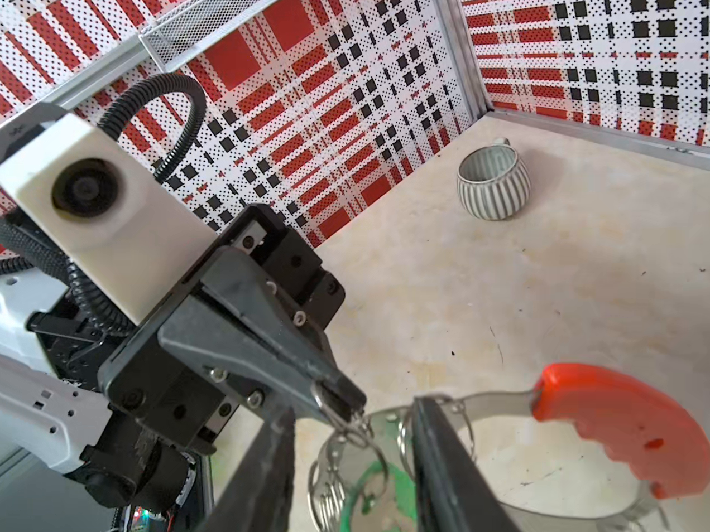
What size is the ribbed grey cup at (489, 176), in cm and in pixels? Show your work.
Real size ≈ 10.8 cm
Edge pixels: (476, 150), (509, 216)
Apparent size = √((509 - 476)² + (216 - 150)²) = 74 px
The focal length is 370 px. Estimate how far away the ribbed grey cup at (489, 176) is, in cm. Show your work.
Distance = focal length × real size / apparent size = 370 × 10.8 / 74 = 54.0 cm
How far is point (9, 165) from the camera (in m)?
0.116
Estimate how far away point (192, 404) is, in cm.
16.7
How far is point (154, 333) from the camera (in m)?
0.150
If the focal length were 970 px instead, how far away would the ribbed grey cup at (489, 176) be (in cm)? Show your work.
Distance = focal length × real size / apparent size = 970 × 10.8 / 74 = 141.6 cm
